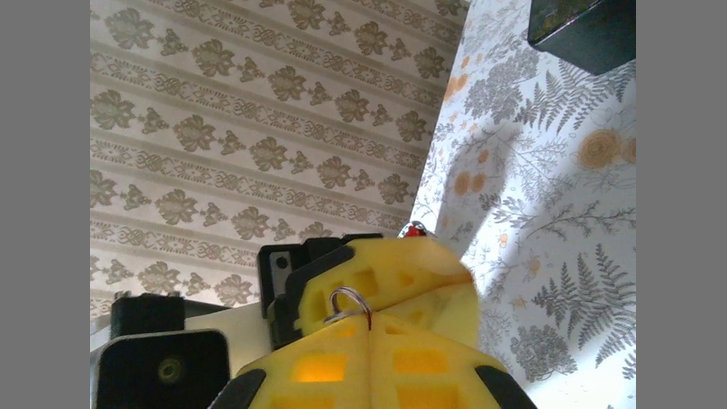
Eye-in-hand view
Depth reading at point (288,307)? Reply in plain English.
Point (288,307) lies at roughly 132 mm from the camera.
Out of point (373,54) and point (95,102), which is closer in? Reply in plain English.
Weighing point (373,54) against point (95,102) for camera distance, the nearer is point (95,102).
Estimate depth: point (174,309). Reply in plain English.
Looking through the camera, point (174,309) is about 126 mm away.
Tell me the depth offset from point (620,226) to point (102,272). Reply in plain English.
Along the depth axis, point (102,272) lies beyond point (620,226) by 319 mm.
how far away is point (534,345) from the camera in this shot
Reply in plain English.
Measured from the camera, point (534,345) is 328 mm away.
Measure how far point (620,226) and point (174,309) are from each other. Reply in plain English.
A string stretched from point (620,226) to point (174,309) would measure 327 mm.
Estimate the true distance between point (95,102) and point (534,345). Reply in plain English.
As the crow flies, point (95,102) to point (534,345) is 741 mm.
